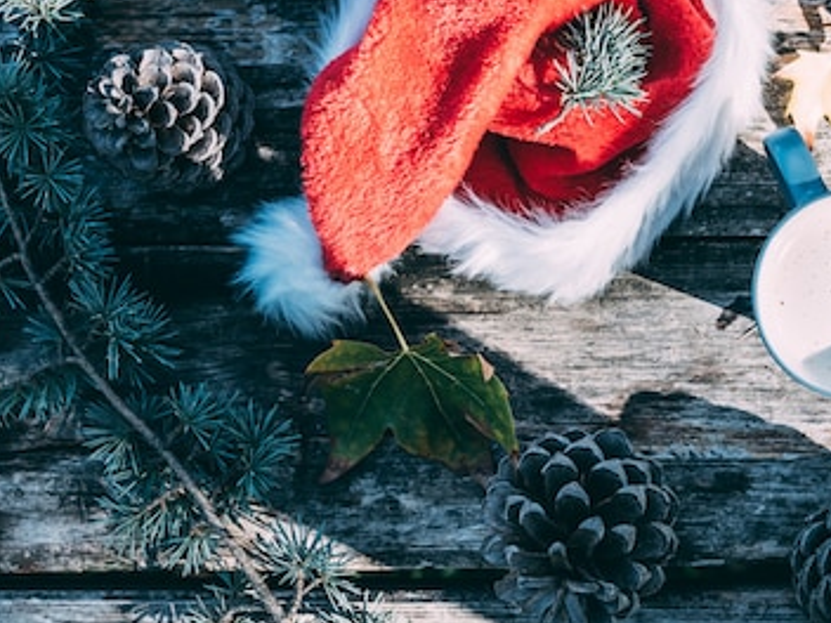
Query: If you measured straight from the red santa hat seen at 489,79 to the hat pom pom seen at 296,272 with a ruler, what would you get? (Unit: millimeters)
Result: 114 mm
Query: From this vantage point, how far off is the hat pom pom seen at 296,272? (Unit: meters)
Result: 0.767 m
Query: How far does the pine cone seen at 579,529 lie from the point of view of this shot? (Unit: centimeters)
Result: 74.0 cm
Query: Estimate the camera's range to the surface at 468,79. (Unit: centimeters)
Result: 73.7 cm
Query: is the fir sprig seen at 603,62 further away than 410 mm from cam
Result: Yes
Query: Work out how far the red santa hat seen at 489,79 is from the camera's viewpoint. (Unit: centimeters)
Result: 73.3 cm
